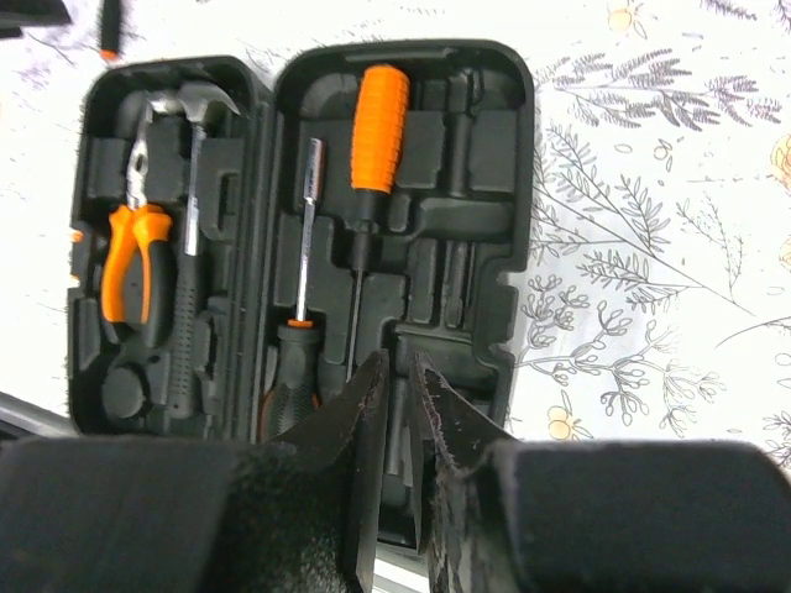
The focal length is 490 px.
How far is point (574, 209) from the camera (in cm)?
24.0
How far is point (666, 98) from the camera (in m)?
0.224
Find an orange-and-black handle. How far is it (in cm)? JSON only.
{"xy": [141, 229], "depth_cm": 30.8}
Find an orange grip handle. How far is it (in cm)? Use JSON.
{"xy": [380, 116], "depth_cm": 24.3}
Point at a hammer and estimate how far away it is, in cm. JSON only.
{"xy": [204, 101], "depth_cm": 29.1}
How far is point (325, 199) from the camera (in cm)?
27.2
